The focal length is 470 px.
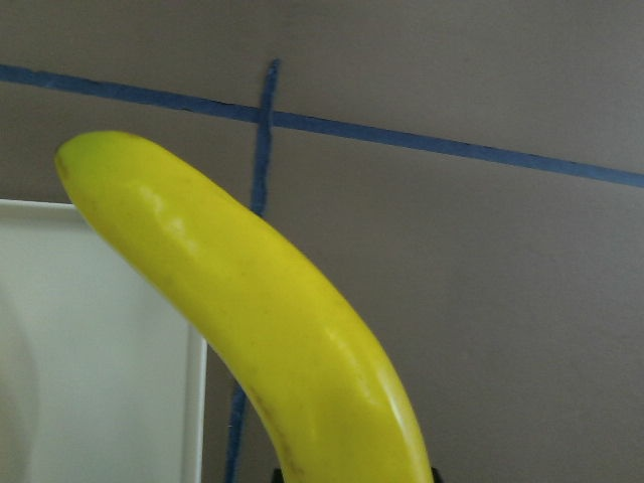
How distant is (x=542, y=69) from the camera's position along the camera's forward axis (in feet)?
1.115

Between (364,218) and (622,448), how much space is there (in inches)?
9.34

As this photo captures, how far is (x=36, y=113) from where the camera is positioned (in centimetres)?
27.0

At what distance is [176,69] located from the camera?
288mm

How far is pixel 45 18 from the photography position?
27.6 cm

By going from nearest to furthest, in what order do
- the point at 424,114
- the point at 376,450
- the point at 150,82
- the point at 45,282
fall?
the point at 376,450
the point at 45,282
the point at 150,82
the point at 424,114

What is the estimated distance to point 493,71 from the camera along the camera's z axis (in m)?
0.332

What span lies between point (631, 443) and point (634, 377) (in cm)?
4.4

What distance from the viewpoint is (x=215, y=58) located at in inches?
11.56

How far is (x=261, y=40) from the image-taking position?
0.301m

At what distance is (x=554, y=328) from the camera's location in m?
0.319

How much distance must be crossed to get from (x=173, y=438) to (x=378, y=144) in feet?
0.713

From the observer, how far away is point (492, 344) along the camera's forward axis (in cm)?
30.9

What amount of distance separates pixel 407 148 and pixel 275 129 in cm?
8.8

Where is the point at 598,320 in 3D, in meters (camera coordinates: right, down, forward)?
(0.192, 0.053, 0.326)

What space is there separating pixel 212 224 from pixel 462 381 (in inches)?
9.08

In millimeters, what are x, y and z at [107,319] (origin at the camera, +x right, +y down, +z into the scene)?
(-121, 42, 263)

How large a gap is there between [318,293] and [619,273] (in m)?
0.297

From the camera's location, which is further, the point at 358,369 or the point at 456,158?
the point at 456,158

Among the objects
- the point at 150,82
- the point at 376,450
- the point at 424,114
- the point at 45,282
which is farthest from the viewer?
the point at 424,114

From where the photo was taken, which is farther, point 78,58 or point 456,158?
point 456,158

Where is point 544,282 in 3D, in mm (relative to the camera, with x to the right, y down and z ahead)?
(153, 26, 321)

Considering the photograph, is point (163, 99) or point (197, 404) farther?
point (163, 99)
